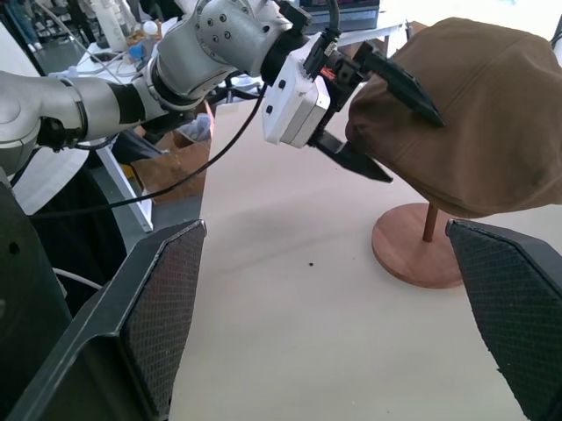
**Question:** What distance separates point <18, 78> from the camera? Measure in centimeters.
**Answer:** 31.2cm

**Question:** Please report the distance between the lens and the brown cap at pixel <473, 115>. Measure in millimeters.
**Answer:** 276mm

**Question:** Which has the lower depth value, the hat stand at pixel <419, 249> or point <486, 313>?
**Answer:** point <486, 313>

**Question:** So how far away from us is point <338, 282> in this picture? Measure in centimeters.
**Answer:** 43.1cm

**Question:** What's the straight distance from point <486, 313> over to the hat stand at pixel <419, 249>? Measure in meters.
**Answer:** 0.380m

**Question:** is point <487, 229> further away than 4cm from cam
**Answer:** yep

